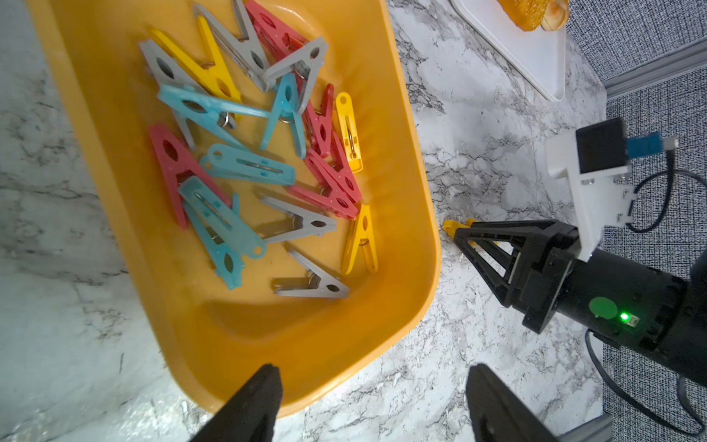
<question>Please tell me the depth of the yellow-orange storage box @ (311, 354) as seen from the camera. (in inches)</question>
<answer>It's roughly 6.3 inches from the lens.</answer>
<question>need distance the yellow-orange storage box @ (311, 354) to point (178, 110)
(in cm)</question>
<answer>About 14.9 centimeters, straight-line.</answer>
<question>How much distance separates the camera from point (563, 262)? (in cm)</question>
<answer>17.6 centimeters.</answer>
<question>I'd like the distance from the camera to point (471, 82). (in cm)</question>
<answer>It's roughly 31.6 centimeters from the lens.</answer>
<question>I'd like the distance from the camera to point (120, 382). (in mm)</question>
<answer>Close to 145 millimeters.</answer>
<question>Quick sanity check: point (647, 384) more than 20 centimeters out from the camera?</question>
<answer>yep</answer>
